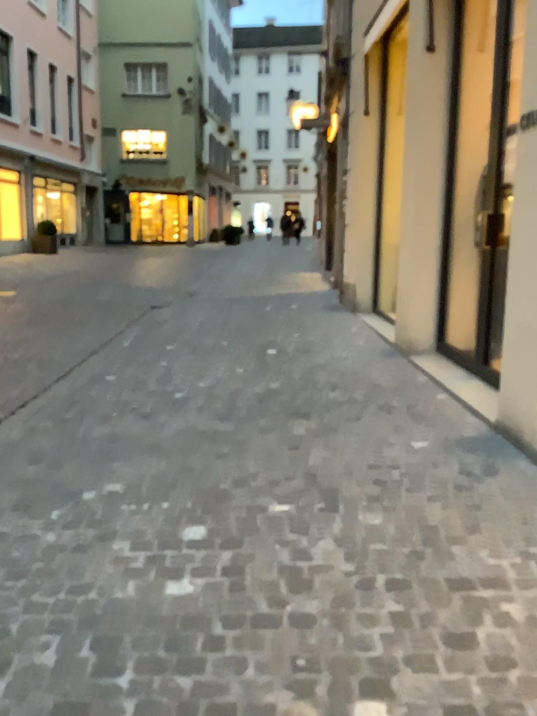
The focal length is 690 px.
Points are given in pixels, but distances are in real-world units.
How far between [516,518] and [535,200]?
5.29 feet

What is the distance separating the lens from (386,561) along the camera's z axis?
2542 millimetres

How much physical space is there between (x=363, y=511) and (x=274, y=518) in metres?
0.39

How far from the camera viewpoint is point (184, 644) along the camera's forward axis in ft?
6.71

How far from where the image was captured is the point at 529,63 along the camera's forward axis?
11.1 feet

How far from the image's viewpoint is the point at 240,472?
11.5 ft

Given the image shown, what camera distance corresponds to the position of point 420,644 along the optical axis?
2.04 m

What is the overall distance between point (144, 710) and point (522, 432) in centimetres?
253

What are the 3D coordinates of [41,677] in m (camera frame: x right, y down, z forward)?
(-0.62, 0.87, 1.90)

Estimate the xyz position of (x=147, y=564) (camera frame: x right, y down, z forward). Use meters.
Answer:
(-0.44, 0.75, 2.53)

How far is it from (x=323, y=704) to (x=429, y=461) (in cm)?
197

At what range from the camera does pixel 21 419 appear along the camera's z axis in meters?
4.45

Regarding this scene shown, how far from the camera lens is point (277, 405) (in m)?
4.71

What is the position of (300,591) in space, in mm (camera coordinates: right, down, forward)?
(106, 777, 2339)

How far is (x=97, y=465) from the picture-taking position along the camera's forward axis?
3.61m

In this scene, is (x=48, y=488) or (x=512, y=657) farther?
(x=48, y=488)

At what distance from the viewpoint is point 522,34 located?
3.38 meters

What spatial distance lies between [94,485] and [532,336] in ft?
7.54

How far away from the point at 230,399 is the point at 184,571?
2.45 metres
